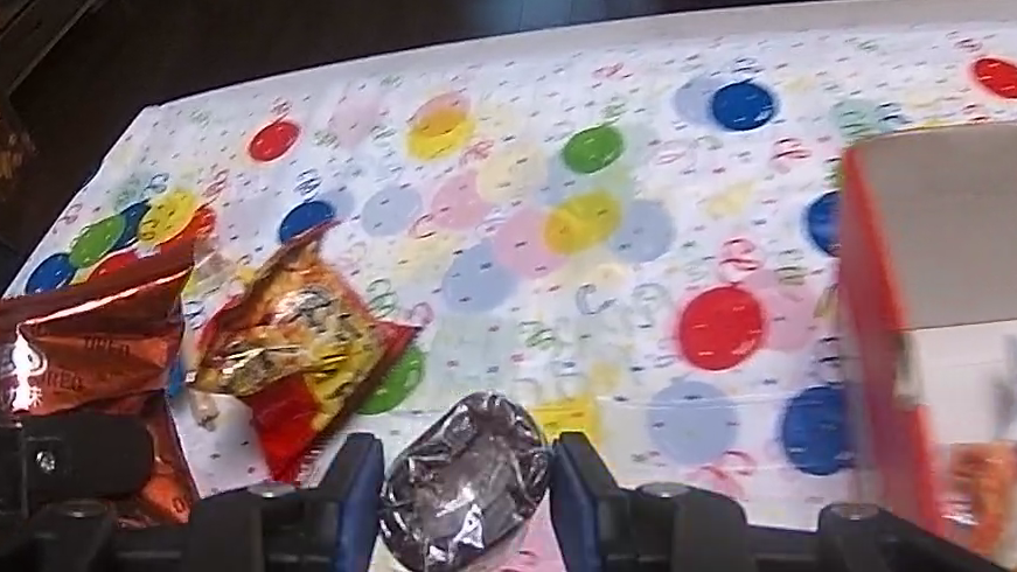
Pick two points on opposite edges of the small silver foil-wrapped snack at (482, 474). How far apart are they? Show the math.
Real span ≈ 2.9 cm
Edges: (392, 554), (538, 426)
Span in the image = sqrt((538 - 392)^2 + (554 - 426)^2) = 194 px
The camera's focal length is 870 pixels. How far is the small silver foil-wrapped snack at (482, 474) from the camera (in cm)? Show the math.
Distance = focal length * real span / span in the image = 870 * 2.9 / 194 = 13.0 cm
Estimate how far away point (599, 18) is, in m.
2.155
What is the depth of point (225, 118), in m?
0.663
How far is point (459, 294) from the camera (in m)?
0.457
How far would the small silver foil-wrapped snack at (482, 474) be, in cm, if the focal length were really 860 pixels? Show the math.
Distance = focal length * real span / span in the image = 860 * 2.9 / 194 = 12.9 cm
